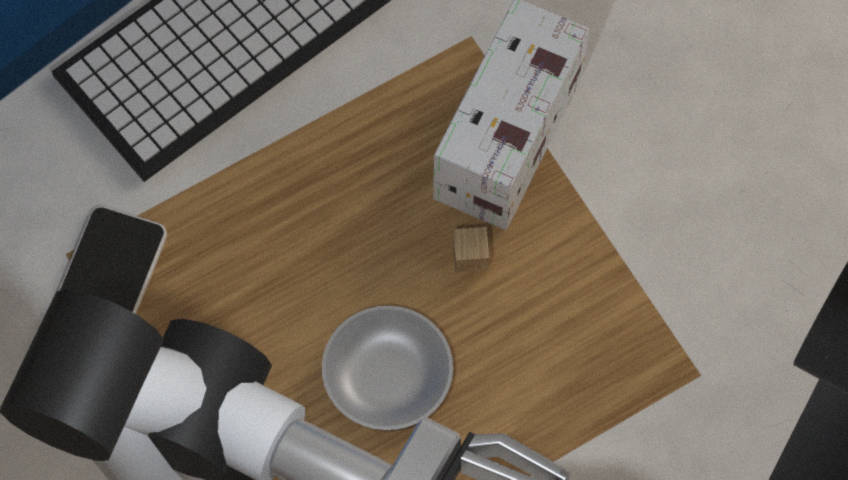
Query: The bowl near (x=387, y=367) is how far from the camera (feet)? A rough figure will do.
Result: 6 feet
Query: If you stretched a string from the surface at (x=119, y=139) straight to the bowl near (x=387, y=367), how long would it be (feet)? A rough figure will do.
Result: 1 foot
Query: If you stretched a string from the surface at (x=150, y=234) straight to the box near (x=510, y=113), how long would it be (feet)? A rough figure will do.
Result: 1 foot
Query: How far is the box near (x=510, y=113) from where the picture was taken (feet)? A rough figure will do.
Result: 6 feet
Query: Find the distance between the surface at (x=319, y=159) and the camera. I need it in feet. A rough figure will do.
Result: 7 feet
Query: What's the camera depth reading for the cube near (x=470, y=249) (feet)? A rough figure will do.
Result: 7 feet
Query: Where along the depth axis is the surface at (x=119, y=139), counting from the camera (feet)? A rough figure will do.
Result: 7 feet
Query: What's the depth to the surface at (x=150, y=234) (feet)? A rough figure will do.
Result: 7 feet
